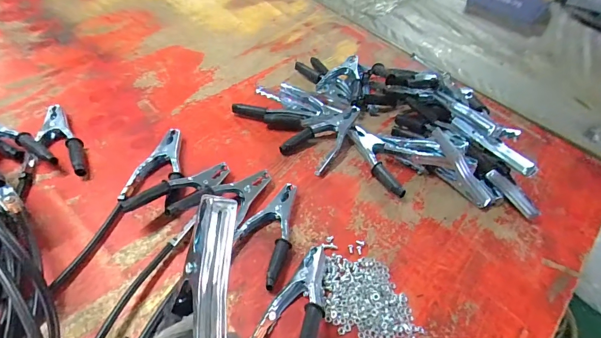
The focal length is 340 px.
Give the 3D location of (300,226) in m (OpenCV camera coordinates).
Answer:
(0.000, 0.081, 0.472)

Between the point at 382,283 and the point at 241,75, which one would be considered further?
the point at 241,75

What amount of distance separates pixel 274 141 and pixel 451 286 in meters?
0.34

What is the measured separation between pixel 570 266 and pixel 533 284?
7.0 cm

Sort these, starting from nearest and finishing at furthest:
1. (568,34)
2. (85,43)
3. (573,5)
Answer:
(85,43) → (568,34) → (573,5)

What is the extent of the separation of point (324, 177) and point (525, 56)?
65.9 centimetres

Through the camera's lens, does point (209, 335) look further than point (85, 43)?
No

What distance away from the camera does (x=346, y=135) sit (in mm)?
573

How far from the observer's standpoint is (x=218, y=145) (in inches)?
21.55

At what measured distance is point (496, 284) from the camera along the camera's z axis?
1.436 ft

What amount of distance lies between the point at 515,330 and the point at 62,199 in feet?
1.99

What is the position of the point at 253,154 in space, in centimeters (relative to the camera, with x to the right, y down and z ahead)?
(-7.5, -2.4, 54.3)

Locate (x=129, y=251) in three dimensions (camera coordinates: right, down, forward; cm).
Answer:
(-21.7, 10.4, 43.0)

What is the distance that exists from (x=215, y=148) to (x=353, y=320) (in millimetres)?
324

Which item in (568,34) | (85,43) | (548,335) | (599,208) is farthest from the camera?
(568,34)

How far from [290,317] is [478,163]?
0.36 m

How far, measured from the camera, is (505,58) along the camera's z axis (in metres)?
0.86

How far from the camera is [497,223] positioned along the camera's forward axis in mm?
504

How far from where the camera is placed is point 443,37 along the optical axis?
836mm

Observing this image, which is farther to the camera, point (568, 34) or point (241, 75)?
point (568, 34)

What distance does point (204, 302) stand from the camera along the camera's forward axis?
19.5 centimetres

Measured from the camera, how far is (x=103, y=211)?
1.503 ft

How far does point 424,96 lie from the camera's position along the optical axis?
23.95 inches
